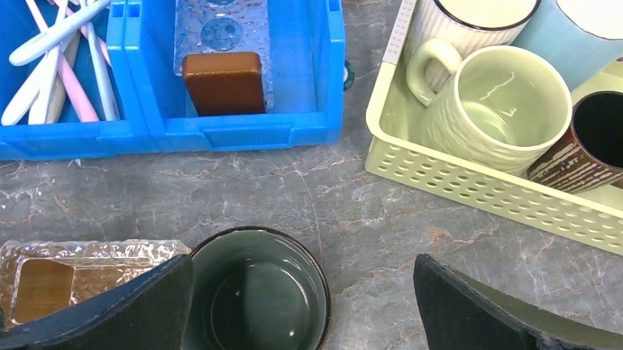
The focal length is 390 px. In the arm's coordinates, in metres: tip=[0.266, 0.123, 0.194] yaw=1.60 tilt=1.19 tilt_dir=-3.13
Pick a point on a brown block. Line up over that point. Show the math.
Brown block: pixel (220, 74)
Where the gripper would land: (300, 299)
Offset right in the picture ≈ -0.061 m
Offset up in the picture ≈ 0.161 m
Picture right, in the arm's axes = (cos(yaw), sin(yaw)) = (cos(1.60), sin(1.60)) = (-0.029, 1.000)
Picture up, in the arm's axes = (-sin(yaw), cos(yaw)) = (-1.000, -0.029)
Move = offset right × picture right + offset up × picture up = -0.061 × (-0.029, 1.000) + 0.161 × (-1.000, -0.029) = (-0.159, -0.066) m
New position = tip + move = (0.266, 0.123) + (-0.159, -0.066) = (0.107, 0.057) m
Length of the move = √((-0.159)² + (-0.066)²) = 0.172 m
Lined up before moving (within 0.02 m)? 0.172 ≥ 0.02, so no
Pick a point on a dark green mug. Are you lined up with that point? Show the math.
Dark green mug: pixel (254, 336)
Where the gripper would land: (300, 299)
Offset right in the picture ≈ -0.034 m
Offset up in the picture ≈ -0.026 m
Picture right, in the arm's axes = (cos(yaw), sin(yaw)) = (cos(1.60), sin(1.60)) = (-0.029, 1.000)
Picture up, in the arm's axes = (-sin(yaw), cos(yaw)) = (-1.000, -0.029)
Move = offset right × picture right + offset up × picture up = -0.034 × (-0.029, 1.000) + (-0.026) × (-1.000, -0.029) = (0.027, -0.033) m
New position = tip + move = (0.266, 0.123) + (0.027, -0.033) = (0.293, 0.090) m
Length of the move = √(0.027² + (-0.033)²) = 0.043 m
Lined up (within 0.02 m)? 0.043 ≥ 0.02, so no
